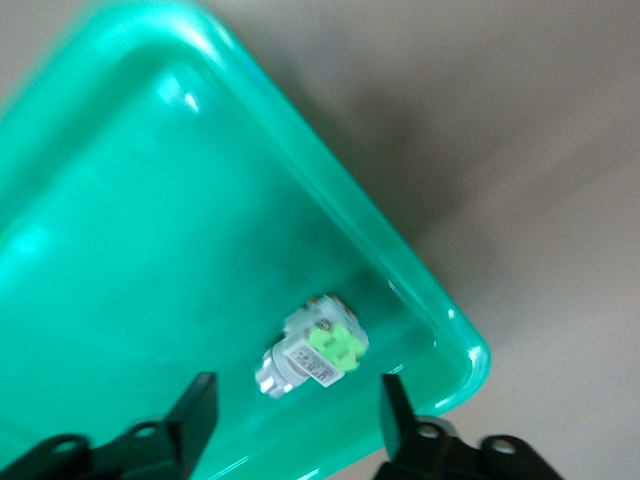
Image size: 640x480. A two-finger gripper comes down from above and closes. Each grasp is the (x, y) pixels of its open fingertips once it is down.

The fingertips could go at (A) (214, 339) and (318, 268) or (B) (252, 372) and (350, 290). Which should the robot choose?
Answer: B

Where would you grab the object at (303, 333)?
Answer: [[247, 341], [373, 317]]

